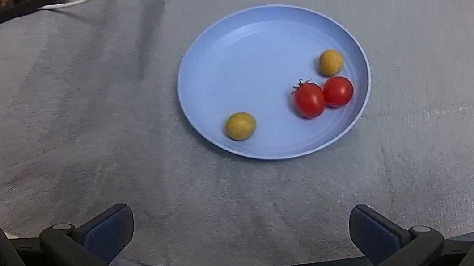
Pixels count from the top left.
Q: Not the length, the width: how wide is the blue plate at (247, 63)? (Unit: inches) Round it.
A: 8in
Q: Could you estimate how far the blue plate at (247, 63) is from the camera? (Unit: inches) Round it.
A: 14in
